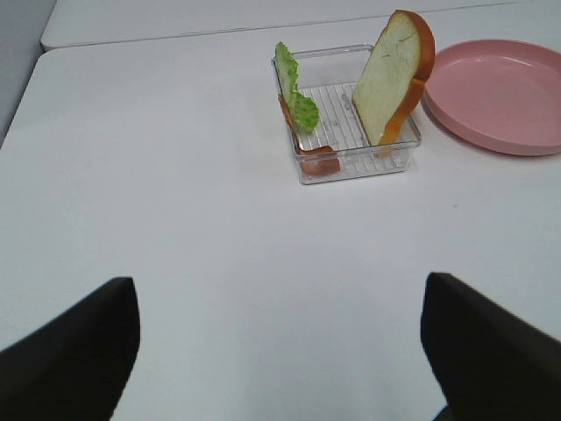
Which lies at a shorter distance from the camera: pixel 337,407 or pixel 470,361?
pixel 470,361
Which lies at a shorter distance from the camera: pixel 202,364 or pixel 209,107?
pixel 202,364
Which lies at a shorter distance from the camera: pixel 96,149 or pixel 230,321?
pixel 230,321
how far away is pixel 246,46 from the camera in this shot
26.1 in
